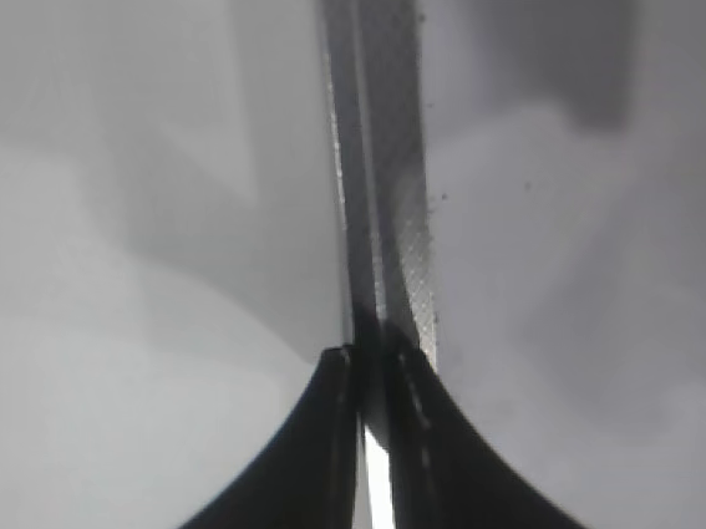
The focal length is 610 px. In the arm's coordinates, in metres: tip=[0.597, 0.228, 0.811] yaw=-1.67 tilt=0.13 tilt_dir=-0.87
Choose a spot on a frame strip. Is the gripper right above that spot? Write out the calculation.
Frame strip: pixel (386, 177)
Spot straight below the gripper: (363, 348)
Gap right in the image ≈ 0.004 m
Gap up in the image ≈ 0.042 m
Image right, in the arm's axes = (cos(yaw), sin(yaw)) = (cos(-1.67), sin(-1.67)) = (-0.099, -0.995)
Image up, in the arm's axes = (-sin(yaw), cos(yaw)) = (0.995, -0.099)
Move = gap right × image right + gap up × image up = 0.004 × (-0.099, -0.995) + 0.042 × (0.995, -0.099) = (0.041, -0.008) m
Goal = tip + move = (0.597, 0.228) + (0.041, -0.008) = (0.638, 0.220) m
Length of the move = √(0.041² + (-0.008)²) = 0.042 m
Lined up (within 0.02 m)? 0.042 ≥ 0.02, so no
